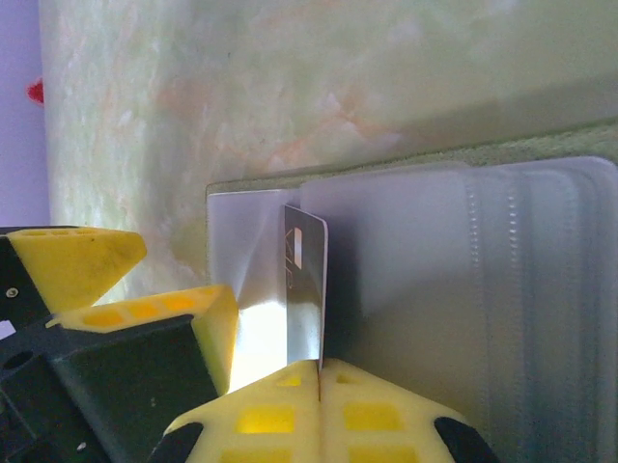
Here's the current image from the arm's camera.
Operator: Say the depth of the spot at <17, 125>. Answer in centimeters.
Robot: 51.0
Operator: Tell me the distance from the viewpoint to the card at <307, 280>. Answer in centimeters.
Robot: 11.6
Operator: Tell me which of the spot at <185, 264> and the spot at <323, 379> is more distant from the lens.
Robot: spot at <185, 264>
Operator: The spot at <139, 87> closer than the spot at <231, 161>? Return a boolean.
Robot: False
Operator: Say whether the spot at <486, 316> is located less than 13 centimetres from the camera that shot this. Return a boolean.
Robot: True
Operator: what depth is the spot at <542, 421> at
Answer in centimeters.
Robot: 7.8
